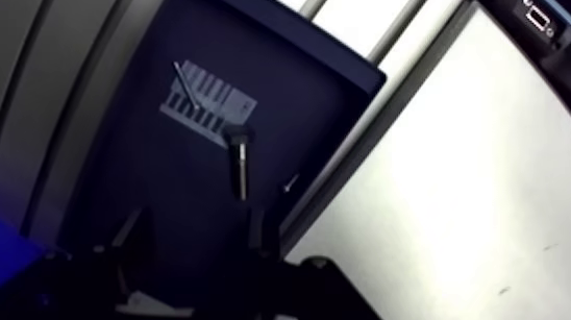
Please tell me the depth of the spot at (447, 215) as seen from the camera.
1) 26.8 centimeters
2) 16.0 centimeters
1) 26.8 centimeters
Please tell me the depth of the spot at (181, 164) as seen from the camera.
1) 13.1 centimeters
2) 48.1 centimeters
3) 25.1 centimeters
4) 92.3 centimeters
3) 25.1 centimeters
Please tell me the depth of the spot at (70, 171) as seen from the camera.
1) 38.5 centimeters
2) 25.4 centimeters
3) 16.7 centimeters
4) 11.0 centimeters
2) 25.4 centimeters
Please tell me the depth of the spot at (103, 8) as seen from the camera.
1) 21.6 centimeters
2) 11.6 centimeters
1) 21.6 centimeters
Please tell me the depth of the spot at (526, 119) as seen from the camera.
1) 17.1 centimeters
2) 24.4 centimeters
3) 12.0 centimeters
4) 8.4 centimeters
2) 24.4 centimeters
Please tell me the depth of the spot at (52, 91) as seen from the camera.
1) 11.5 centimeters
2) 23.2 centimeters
2) 23.2 centimeters
